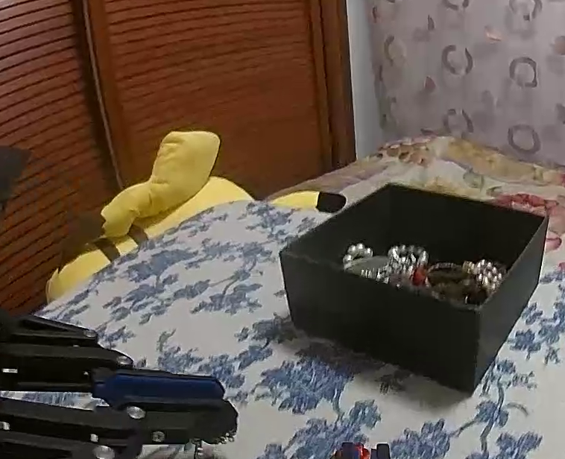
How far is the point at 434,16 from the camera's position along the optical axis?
6.465 feet

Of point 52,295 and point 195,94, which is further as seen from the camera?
point 195,94

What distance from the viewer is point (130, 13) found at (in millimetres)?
883

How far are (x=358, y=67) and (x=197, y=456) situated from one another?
7.633 ft

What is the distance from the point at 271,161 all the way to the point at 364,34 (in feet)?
4.285

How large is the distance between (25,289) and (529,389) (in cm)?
92.7

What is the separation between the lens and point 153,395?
0.179 m

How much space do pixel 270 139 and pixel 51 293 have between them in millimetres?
784

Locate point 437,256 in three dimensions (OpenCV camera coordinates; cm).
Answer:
(11.9, 1.9, 34.2)

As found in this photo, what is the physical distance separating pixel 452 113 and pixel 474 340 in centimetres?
213.2

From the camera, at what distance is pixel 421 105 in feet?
7.226

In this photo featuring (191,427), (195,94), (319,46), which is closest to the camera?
(191,427)

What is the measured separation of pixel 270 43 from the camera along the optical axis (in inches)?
47.86

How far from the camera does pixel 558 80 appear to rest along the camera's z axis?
1694 mm

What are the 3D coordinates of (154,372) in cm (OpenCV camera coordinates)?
(-5.8, 6.0, 19.1)

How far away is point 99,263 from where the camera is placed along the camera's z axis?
65.9 centimetres

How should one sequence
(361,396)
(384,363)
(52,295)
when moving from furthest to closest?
1. (52,295)
2. (384,363)
3. (361,396)

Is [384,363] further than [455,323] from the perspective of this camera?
Yes

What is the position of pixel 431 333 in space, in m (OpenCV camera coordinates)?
(0.075, 0.051, 0.218)

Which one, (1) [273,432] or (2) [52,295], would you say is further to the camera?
(2) [52,295]

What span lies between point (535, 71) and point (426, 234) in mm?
1868

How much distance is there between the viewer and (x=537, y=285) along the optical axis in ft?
0.964

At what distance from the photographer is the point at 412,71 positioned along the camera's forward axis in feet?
7.099
